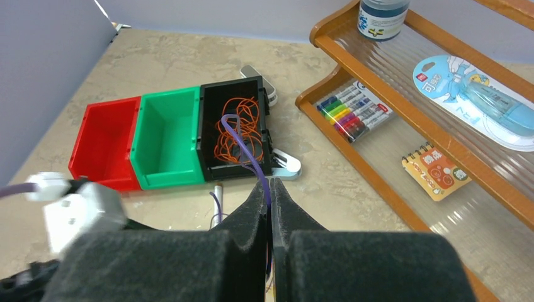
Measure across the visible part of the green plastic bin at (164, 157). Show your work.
True span ~ 18.4 cm
Opposite edges: (163, 91), (168, 186)
Span in the image = sqrt((168 - 163)**2 + (186 - 91)**2) = 95 px
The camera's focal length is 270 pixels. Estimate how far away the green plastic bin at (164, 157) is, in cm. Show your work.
Depth = focal length * true span / span in the image = 270 * 18.4 / 95 = 52.3 cm
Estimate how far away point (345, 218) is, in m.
0.449
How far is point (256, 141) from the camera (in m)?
0.529
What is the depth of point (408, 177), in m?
0.452
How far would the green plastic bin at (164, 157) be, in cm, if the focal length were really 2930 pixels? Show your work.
Depth = focal length * true span / span in the image = 2930 * 18.4 / 95 = 567.5 cm
